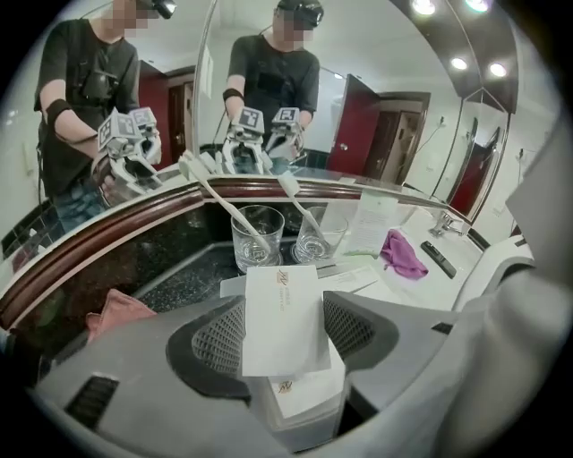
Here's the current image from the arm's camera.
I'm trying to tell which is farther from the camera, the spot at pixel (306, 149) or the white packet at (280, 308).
the spot at pixel (306, 149)
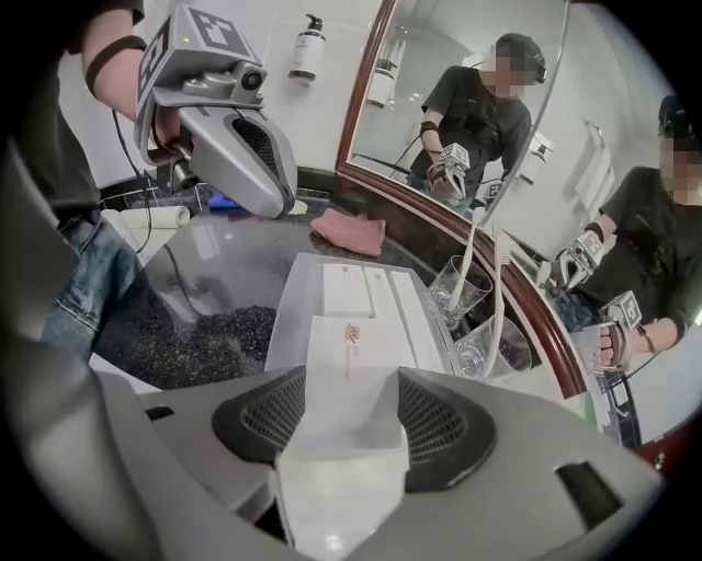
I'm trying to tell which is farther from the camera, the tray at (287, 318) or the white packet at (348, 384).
the tray
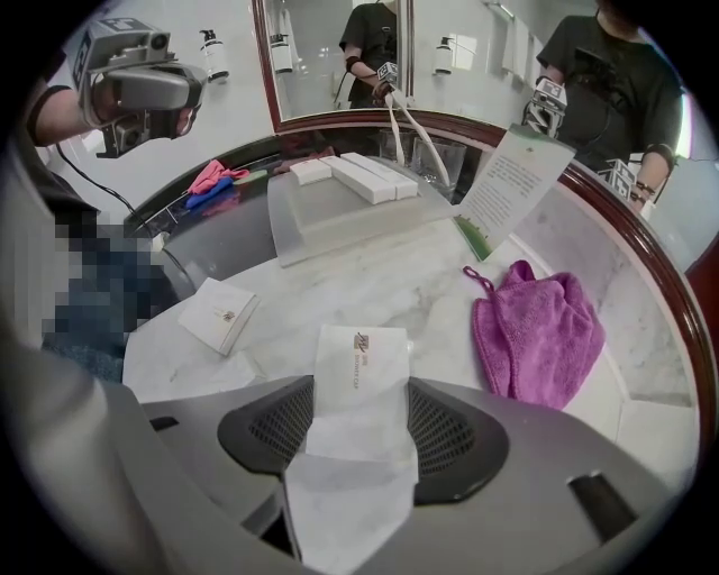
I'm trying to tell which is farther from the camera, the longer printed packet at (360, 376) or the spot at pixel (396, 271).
the spot at pixel (396, 271)
